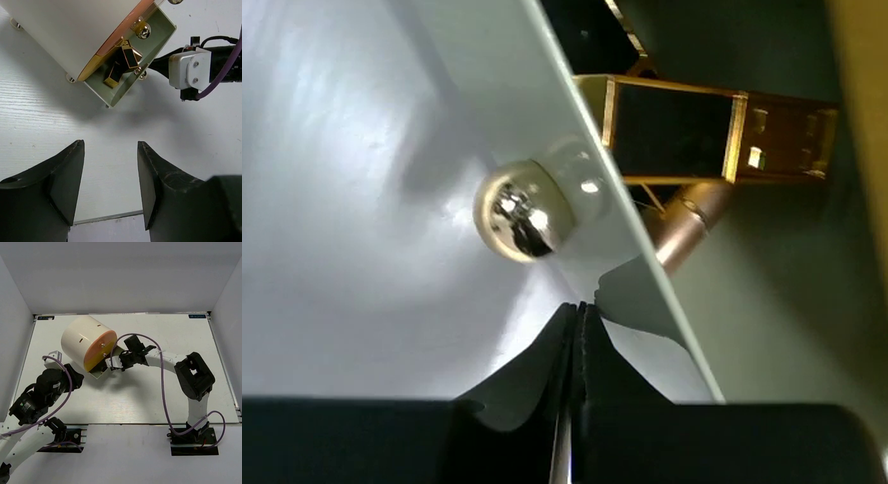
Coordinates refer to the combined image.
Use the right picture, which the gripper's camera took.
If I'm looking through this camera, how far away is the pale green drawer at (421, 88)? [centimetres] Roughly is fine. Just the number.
16
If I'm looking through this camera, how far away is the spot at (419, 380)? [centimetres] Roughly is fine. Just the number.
17
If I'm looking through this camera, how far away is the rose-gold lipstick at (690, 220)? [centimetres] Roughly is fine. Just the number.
14
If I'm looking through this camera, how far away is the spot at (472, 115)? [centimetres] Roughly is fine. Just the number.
16
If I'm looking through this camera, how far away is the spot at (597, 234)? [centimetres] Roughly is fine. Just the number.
12
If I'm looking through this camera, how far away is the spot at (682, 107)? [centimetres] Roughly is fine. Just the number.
12
